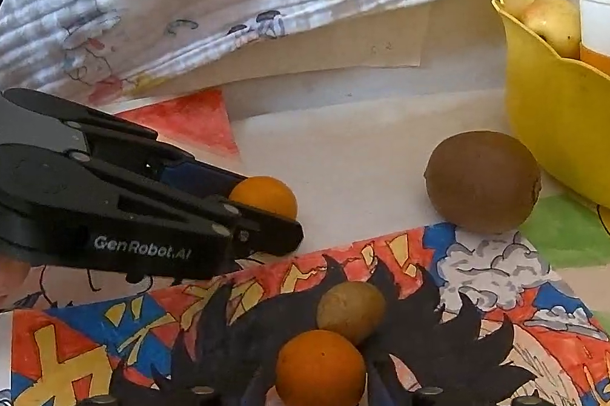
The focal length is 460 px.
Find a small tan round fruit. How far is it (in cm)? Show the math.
Position in the image: (351, 311)
Edges: (321, 295), (380, 323)
Size in pixels = √((380 - 321)² + (323 - 295)²) = 65 px
Physical size ≈ 2.6 cm
Distance from the camera = focal length · physical size / size in pixels = 460 · 2.6 / 65 = 18.4 cm
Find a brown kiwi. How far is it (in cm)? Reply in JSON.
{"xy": [483, 190], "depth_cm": 20.9}
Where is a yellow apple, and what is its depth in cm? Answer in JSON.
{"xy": [551, 22], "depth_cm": 23.5}
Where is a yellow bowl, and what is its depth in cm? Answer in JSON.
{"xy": [609, 161], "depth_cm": 20.5}
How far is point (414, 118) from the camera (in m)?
0.313
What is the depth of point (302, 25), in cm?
25.2
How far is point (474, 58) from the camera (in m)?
0.330
